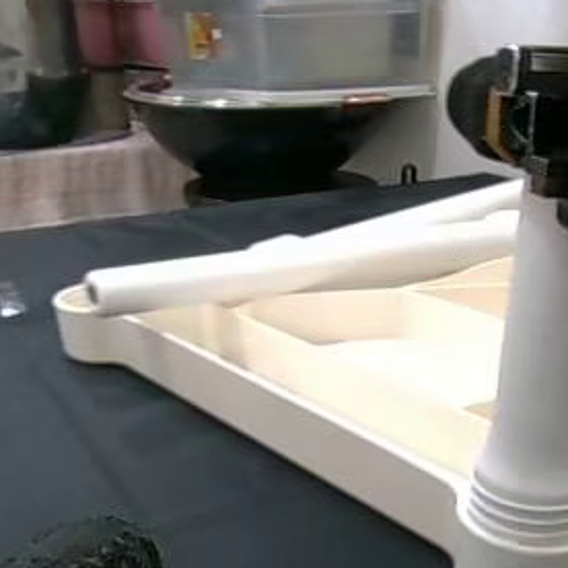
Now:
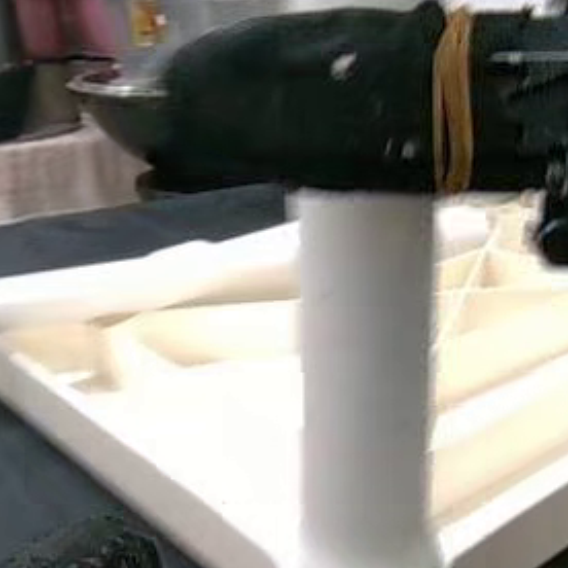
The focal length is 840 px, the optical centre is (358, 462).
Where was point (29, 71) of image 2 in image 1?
[85, 78]
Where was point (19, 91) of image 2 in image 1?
[74, 98]
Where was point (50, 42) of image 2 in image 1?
[106, 51]
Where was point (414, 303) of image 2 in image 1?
moved
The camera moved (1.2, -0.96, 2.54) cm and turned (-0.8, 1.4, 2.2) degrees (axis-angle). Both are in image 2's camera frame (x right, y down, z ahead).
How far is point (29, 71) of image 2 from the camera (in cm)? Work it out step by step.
Match in image 1: (85, 78)
Lens distortion: small
Without the rotation = (85, 78) rotated by (0.8, -1.4, -2.2) degrees = (45, 72)
Parallax in x = 45 - 29 = 16 px
Pixels from centre = 45 - 358 = -313 px
Depth = (focal length * move right - pixels from centre * move ahead) / parallax = (840 * 1.2 - (-313) * 2.54) / 16 = (1008 - (-795.02)) / 16 = 1803.02 / 16 = 112.7 cm
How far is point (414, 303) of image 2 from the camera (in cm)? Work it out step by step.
Match in image 1: it moved, so can't triangulate
Depth by eye ~ 19.0 cm
